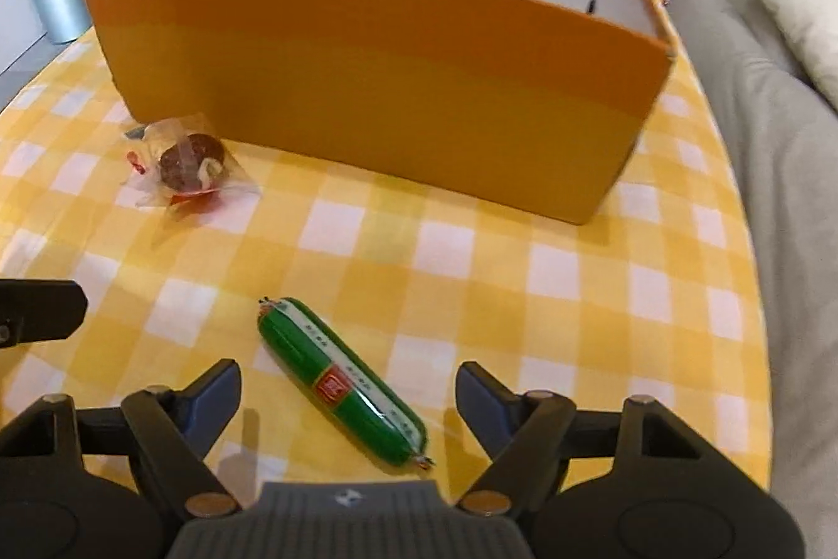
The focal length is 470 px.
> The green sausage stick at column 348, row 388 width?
2.2 centimeters
